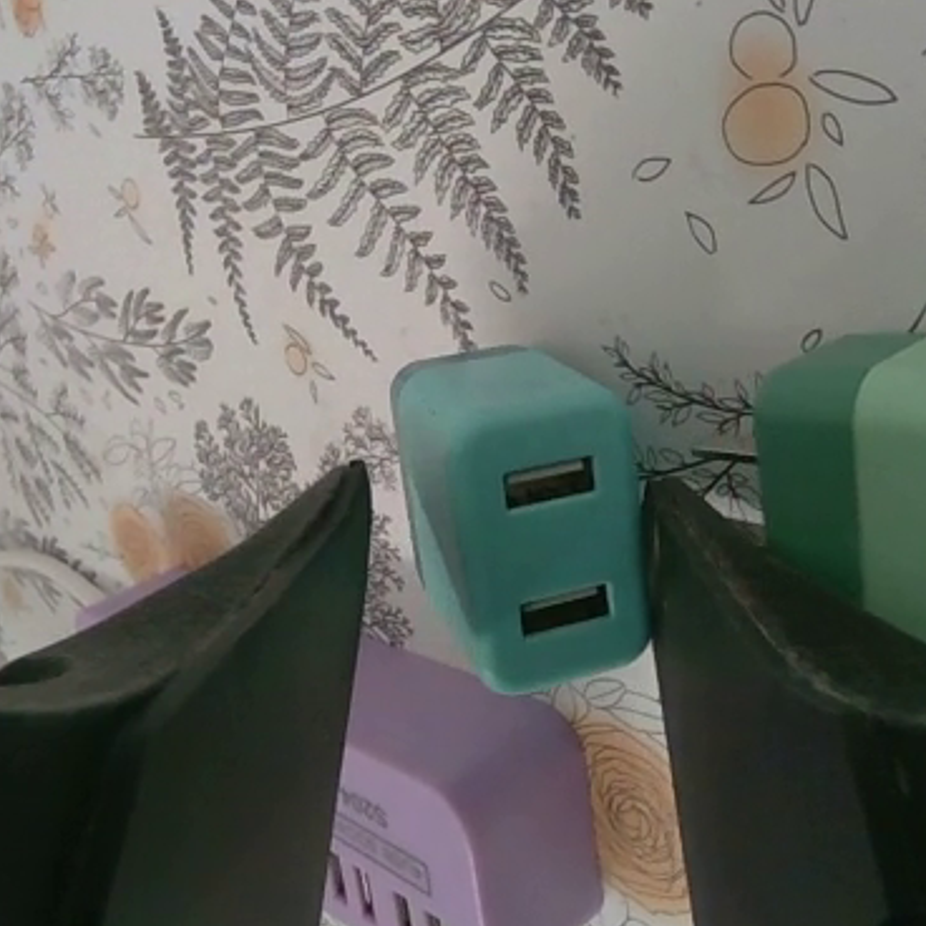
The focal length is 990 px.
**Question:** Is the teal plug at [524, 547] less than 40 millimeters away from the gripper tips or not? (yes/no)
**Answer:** yes

